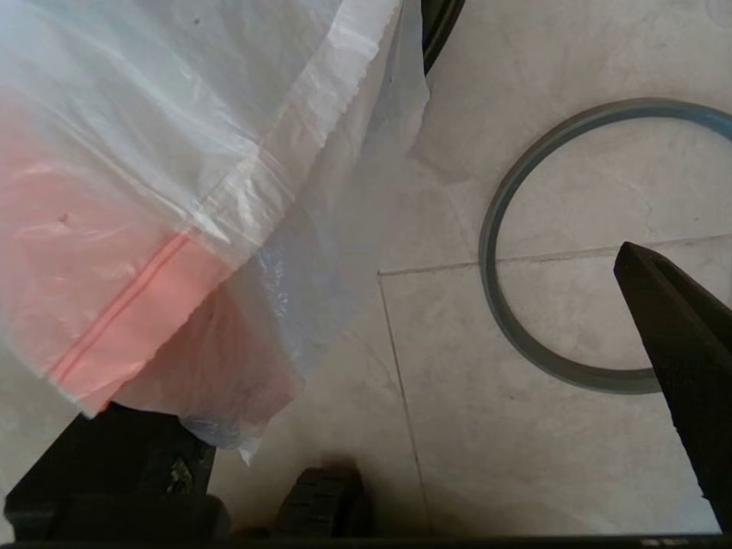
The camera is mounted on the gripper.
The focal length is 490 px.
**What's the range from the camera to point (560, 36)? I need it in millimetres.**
Its depth is about 355 millimetres.

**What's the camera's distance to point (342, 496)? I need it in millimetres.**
Around 492 millimetres.

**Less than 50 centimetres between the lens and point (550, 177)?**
Yes

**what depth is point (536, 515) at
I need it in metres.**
It's roughly 0.513 metres from the lens.

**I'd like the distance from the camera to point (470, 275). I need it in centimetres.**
About 43.9 centimetres.

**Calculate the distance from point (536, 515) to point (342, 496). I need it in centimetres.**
Around 21.0 centimetres.

